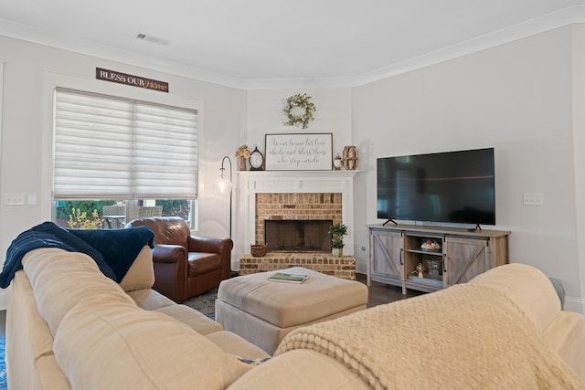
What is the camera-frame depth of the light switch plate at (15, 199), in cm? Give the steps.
Edge pixels: (3, 199), (25, 199)
Actual size across the view: about 22.6 cm
Size in the image = 25 - 3 = 22 px
Focal length: about 340 px
Depth = focal length * actual size / size in the image = 340 * 22.6 / 22 = 349.3 cm
